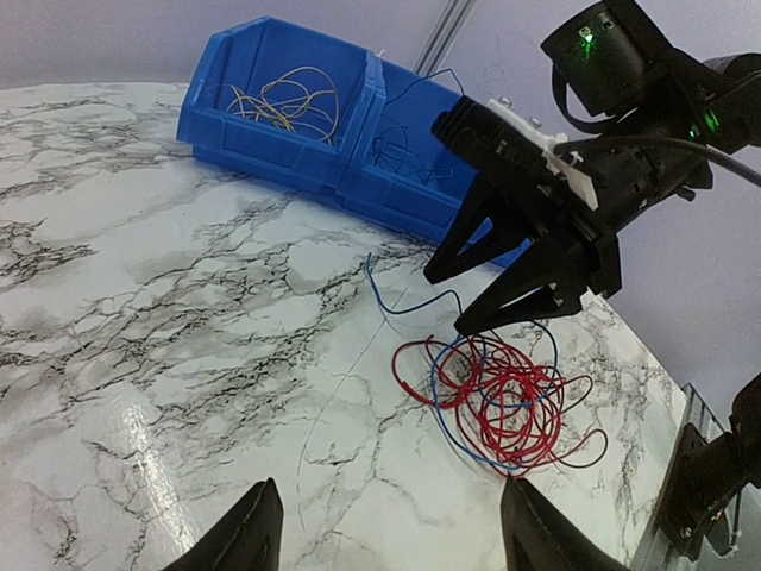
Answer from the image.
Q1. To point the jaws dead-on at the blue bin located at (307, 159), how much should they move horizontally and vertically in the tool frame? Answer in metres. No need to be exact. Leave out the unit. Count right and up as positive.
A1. -0.07, 0.06

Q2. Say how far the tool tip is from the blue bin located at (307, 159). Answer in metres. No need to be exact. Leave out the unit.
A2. 0.29

